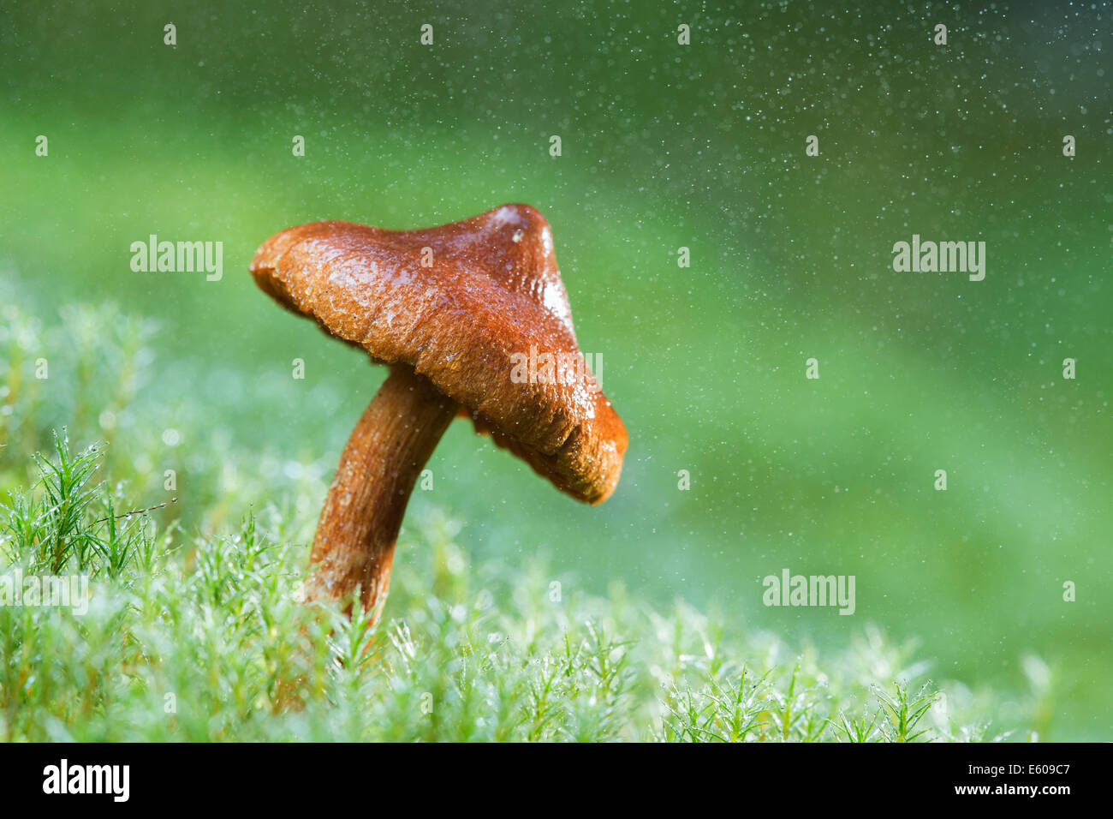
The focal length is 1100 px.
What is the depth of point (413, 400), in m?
0.113
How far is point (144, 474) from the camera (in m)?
0.149
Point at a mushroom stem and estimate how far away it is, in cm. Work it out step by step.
Position in the image: (377, 492)
Opposite edges: (334, 599), (419, 375)
Apparent span = √((419 − 334)² + (599 − 375)²) = 240 px
True span ≈ 2.5 cm
Depth = focal length × true span ÷ apparent span = 1100 × 2.5 ÷ 240 = 11.5 cm
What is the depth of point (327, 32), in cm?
16.8
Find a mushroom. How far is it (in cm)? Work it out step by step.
Position in the image: (441, 369)
Opposite edges: (377, 619), (455, 222)
Apparent span = √((455 − 377)² + (619 − 222)²) = 405 px
True span ≈ 3.9 cm
Depth = focal length × true span ÷ apparent span = 1100 × 3.9 ÷ 405 = 10.6 cm
